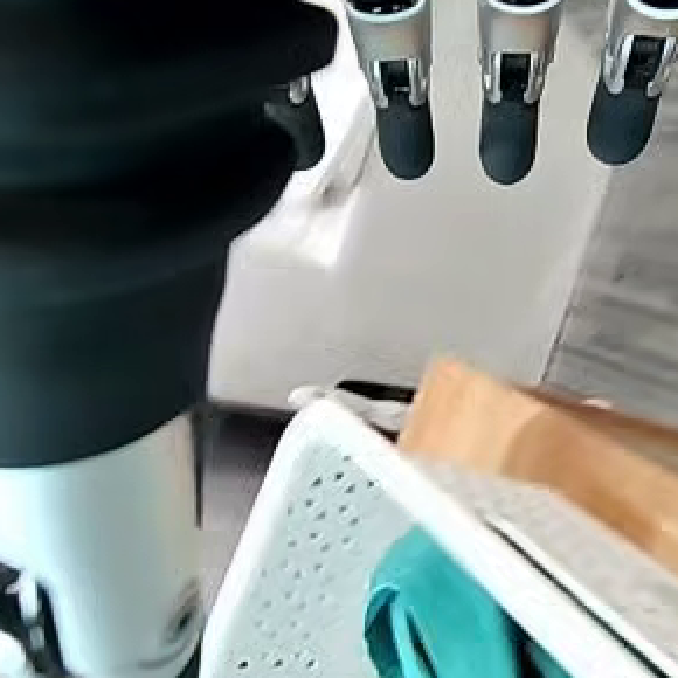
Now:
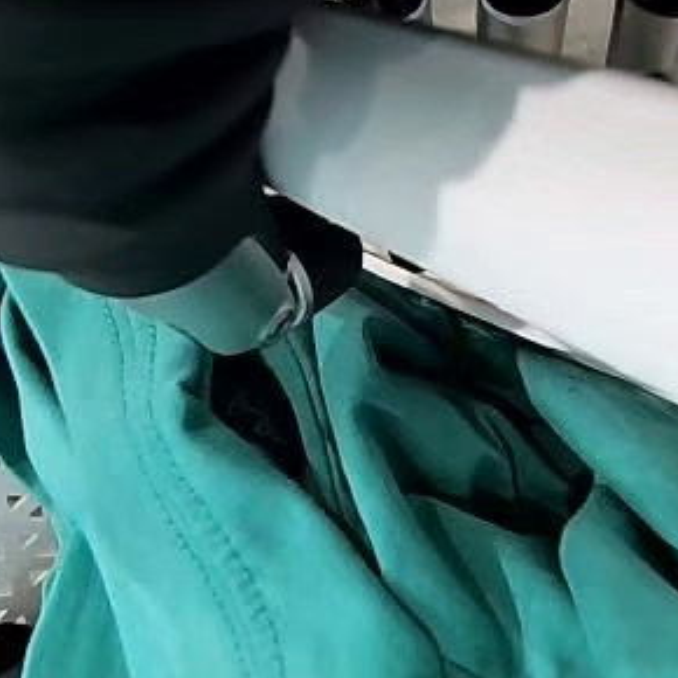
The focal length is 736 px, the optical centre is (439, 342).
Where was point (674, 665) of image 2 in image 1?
out of view
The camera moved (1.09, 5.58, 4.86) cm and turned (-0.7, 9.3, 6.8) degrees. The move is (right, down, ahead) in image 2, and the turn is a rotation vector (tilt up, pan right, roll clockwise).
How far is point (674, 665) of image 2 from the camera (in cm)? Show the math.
Same point in image 1: out of view, so can't triangulate
Depth ≈ 10.2 cm
